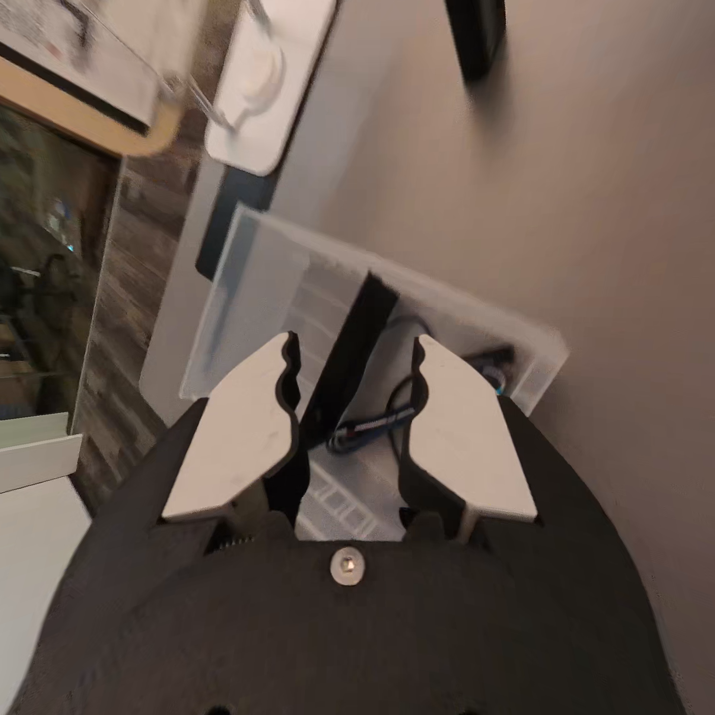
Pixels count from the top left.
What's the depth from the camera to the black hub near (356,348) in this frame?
28.1cm
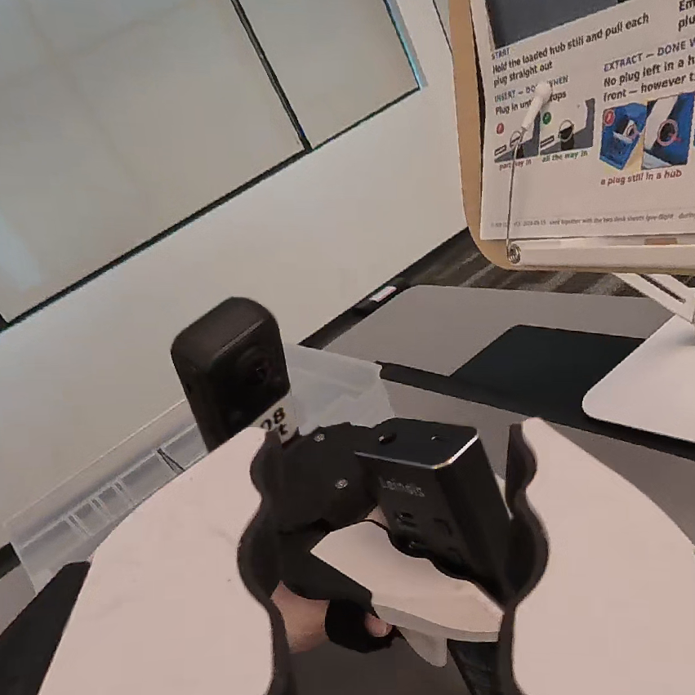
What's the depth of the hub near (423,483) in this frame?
21.7cm
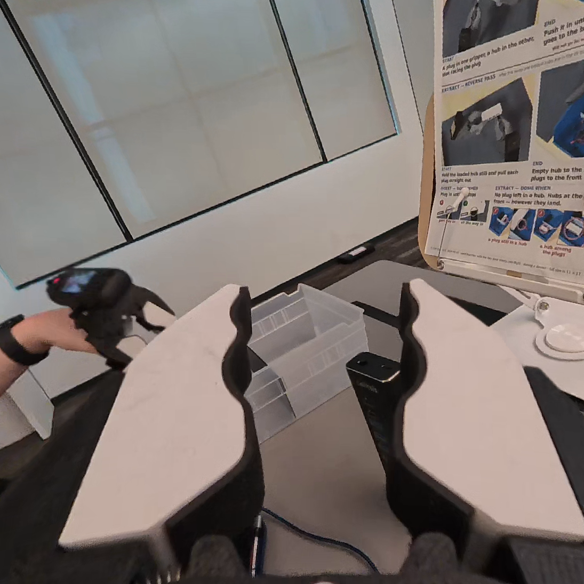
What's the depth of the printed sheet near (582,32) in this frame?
34.8cm
